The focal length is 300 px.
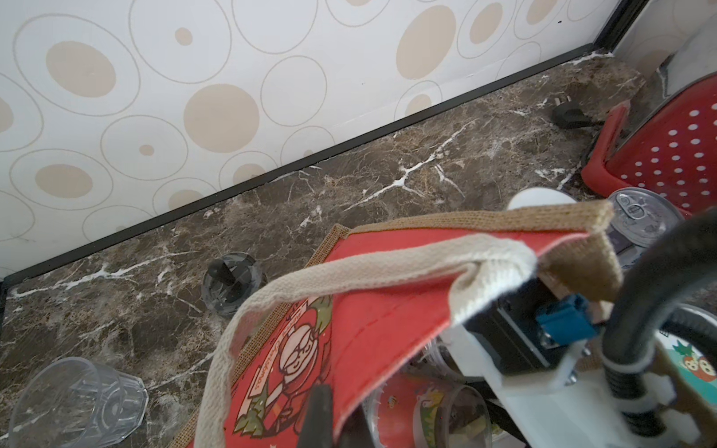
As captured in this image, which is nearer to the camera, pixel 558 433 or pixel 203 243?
pixel 558 433

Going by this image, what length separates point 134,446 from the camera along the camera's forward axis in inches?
12.20

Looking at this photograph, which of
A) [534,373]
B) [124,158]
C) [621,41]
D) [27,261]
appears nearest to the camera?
[534,373]

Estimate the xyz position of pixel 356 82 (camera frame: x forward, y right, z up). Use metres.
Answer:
(0.481, -0.005, 0.211)

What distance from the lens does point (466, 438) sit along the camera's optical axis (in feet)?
0.68

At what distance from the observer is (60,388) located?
11.00 inches

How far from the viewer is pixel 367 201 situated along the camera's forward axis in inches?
18.30

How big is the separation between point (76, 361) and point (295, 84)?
15.91 inches

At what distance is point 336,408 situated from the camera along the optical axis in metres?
0.08

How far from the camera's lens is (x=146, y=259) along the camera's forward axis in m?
0.42

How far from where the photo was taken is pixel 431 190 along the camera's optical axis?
0.47 metres

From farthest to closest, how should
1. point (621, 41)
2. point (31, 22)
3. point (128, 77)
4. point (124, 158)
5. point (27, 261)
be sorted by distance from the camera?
point (621, 41) > point (27, 261) > point (124, 158) > point (128, 77) > point (31, 22)

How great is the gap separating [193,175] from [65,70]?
0.622 ft

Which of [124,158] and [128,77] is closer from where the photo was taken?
[128,77]

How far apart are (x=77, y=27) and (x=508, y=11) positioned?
590 mm

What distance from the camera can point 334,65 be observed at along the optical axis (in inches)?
17.39

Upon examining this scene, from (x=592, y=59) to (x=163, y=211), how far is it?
833 mm

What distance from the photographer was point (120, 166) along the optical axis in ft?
1.29

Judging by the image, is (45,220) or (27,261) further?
(27,261)

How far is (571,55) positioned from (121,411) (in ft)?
3.01

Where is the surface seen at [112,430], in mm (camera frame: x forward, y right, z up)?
(283, -255, -201)

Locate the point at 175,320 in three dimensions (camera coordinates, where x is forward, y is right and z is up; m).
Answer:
(0.376, -0.246, -0.121)

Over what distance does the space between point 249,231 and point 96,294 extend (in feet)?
0.75
